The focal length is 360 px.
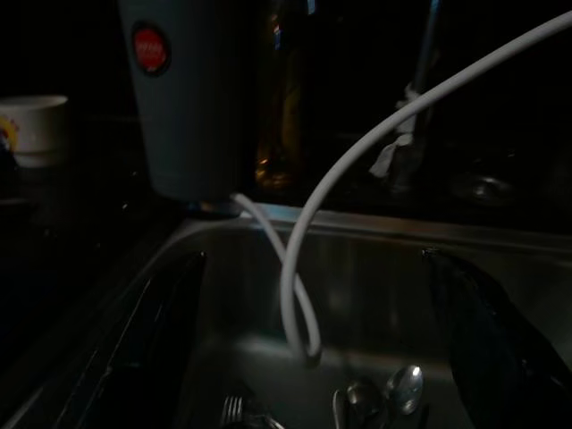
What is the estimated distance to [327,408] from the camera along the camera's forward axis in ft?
1.427

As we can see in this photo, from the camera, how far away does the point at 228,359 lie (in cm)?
46.8

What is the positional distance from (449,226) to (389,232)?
70 millimetres

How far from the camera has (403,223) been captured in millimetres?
422

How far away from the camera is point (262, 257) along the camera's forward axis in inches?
17.21

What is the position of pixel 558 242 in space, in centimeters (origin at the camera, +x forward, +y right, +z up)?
(40.1, 30.6, -4.1)

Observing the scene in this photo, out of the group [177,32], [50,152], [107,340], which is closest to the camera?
[107,340]

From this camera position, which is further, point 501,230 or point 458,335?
point 501,230

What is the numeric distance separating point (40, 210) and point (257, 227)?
23.5 cm

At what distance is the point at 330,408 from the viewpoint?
435 mm

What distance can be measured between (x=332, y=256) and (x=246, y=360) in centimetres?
18.5

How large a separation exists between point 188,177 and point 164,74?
0.109 metres

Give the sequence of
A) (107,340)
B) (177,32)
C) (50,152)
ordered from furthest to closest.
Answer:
(50,152) > (177,32) > (107,340)

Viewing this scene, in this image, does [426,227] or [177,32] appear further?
[426,227]

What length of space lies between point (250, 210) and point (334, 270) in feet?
0.414

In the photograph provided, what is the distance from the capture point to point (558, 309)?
405 millimetres

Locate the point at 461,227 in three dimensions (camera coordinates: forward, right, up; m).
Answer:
(0.416, 0.204, -0.024)

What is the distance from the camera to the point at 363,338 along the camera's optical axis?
1.558 feet

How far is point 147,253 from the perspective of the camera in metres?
0.365

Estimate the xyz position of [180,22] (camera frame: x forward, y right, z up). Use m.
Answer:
(0.323, -0.096, 0.167)

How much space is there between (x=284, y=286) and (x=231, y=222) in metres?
0.173

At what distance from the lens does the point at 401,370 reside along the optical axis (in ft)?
1.515

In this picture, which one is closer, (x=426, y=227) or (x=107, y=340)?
(x=107, y=340)
